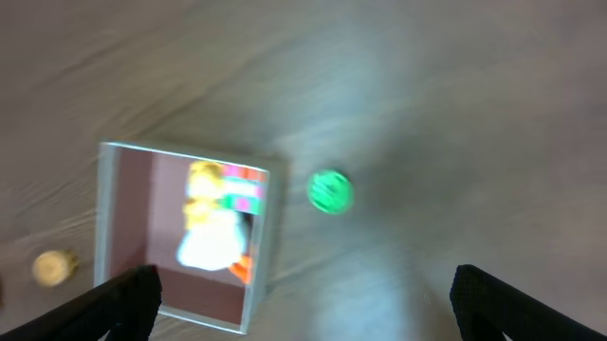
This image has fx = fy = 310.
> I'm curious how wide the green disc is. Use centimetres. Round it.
Approx. 5 centimetres
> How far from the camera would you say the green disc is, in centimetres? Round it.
Approx. 38 centimetres
